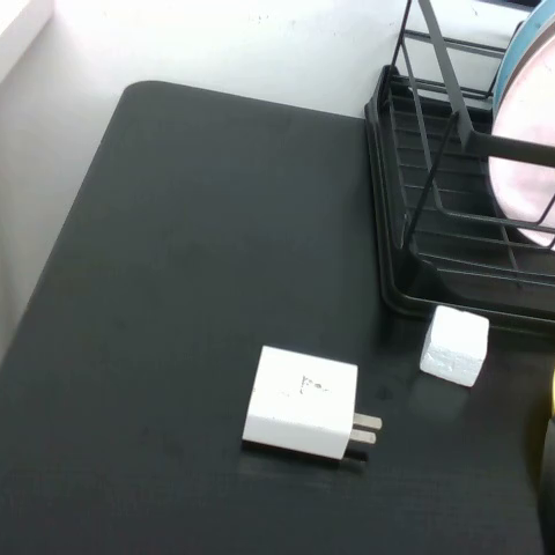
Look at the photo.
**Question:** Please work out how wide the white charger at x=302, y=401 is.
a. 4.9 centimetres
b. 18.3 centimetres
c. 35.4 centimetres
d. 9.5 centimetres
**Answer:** a

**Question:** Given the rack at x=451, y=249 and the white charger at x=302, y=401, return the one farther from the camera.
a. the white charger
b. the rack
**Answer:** b

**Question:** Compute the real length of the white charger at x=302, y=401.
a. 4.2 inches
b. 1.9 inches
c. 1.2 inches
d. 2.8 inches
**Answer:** d

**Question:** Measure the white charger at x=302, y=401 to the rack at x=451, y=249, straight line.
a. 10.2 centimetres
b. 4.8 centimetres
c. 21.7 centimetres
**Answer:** c

